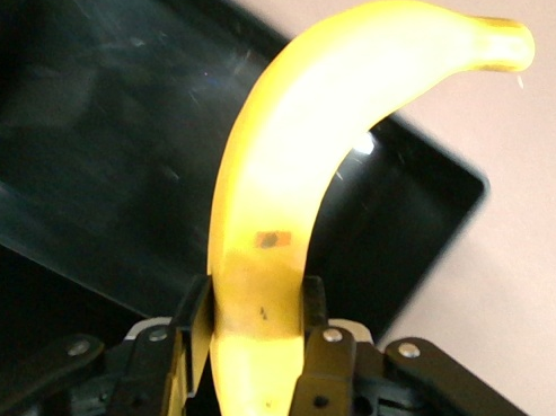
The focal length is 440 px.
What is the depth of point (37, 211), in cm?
32.3
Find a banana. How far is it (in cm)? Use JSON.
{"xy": [363, 62], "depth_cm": 12.4}
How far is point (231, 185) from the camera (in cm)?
13.1
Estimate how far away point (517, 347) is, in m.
0.396
